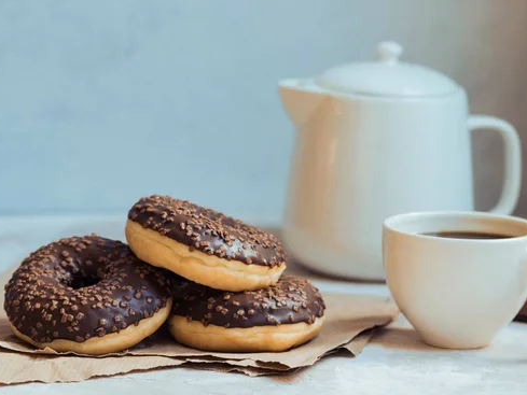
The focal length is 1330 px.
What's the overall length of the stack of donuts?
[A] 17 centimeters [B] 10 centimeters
[A] 17 centimeters
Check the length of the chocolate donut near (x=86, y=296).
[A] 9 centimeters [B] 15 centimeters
[A] 9 centimeters
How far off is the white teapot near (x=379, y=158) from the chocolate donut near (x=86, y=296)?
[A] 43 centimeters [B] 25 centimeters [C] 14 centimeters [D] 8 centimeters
[B] 25 centimeters
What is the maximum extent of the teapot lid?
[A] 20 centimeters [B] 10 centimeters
[B] 10 centimeters
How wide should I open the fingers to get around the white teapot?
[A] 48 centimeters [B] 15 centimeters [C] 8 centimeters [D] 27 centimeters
[B] 15 centimeters
